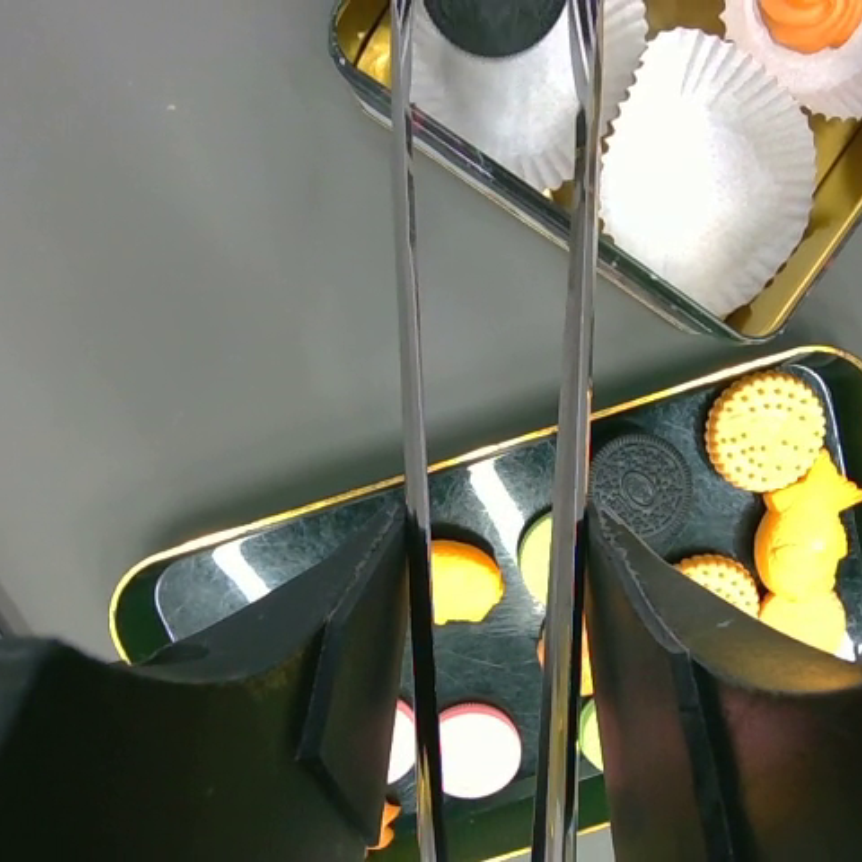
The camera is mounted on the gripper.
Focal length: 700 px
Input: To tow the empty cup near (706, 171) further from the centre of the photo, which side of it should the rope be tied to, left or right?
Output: right
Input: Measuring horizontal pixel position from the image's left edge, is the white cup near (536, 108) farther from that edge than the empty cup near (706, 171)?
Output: no
